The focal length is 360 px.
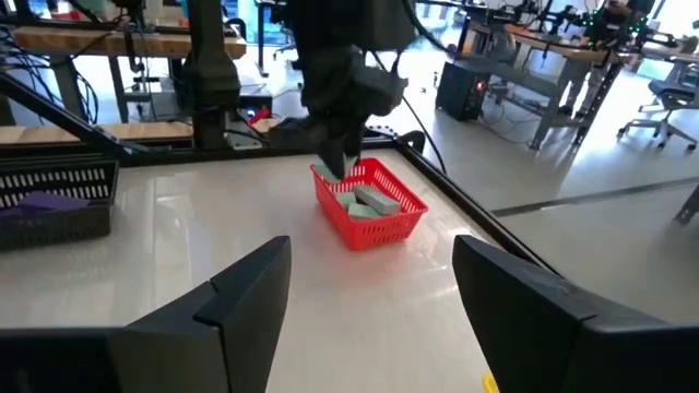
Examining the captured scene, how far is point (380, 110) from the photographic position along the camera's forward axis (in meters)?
0.365

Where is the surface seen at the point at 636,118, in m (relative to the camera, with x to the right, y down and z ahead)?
(3.275, -0.850, 3.982)

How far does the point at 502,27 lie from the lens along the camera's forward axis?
10.892ft

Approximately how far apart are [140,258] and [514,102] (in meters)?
3.593

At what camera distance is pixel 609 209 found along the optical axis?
7.566 feet

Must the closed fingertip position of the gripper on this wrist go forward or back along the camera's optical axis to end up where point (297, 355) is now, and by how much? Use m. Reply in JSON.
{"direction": "forward", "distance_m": 0.214}

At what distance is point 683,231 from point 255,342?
9.747 ft

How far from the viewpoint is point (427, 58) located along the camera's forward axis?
441.5 centimetres

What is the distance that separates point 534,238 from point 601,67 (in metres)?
1.763

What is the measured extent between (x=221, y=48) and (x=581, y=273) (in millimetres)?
1910

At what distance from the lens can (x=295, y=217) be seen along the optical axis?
49.9 centimetres

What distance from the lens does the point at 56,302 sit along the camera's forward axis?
34.0cm

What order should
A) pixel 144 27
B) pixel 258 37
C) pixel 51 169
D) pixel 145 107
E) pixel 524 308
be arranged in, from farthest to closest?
pixel 258 37 → pixel 145 107 → pixel 144 27 → pixel 51 169 → pixel 524 308

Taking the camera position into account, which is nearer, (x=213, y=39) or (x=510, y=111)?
(x=213, y=39)

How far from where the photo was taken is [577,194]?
2412mm

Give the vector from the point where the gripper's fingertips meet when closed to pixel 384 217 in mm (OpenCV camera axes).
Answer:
(35, 11, 321)

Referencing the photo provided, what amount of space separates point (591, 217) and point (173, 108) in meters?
2.892

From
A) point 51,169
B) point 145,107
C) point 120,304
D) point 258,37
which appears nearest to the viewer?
point 120,304

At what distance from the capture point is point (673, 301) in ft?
5.369

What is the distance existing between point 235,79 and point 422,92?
3.622 meters

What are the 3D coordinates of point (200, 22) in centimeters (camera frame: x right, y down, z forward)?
(-20.6, -24.0, 49.6)

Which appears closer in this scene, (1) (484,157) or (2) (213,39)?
(2) (213,39)

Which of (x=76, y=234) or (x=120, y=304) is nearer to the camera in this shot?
(x=120, y=304)

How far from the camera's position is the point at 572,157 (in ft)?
9.707

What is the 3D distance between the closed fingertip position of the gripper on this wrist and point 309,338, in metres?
0.264

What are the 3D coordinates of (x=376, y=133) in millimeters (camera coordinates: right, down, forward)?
(61, -126, 750)

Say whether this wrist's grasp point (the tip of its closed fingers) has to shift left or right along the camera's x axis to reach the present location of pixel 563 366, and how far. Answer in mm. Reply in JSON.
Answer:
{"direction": "right", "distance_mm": 28}
